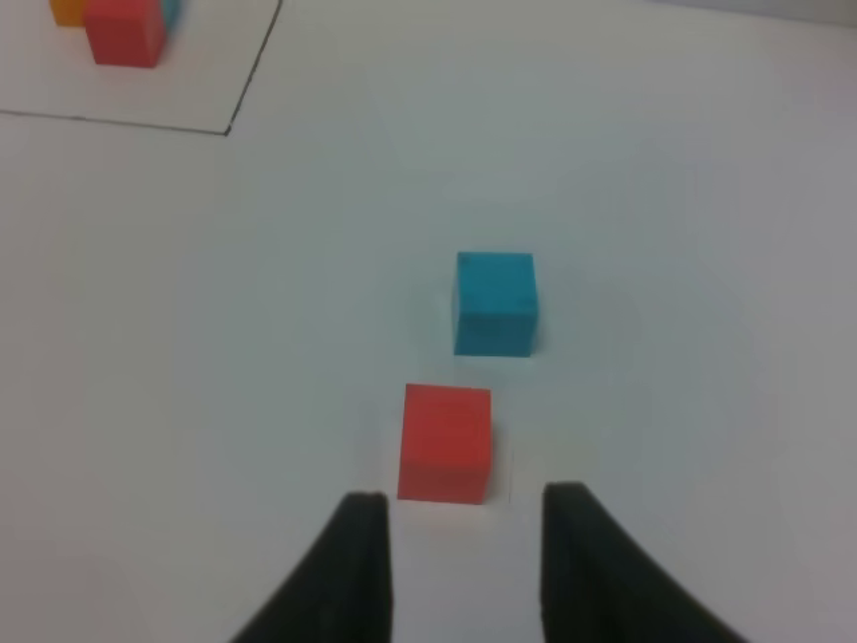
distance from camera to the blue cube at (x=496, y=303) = 41 centimeters.
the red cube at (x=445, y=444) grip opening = 4 centimeters.
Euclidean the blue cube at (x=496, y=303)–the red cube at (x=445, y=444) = 8 centimeters.
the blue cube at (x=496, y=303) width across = 4 centimeters.
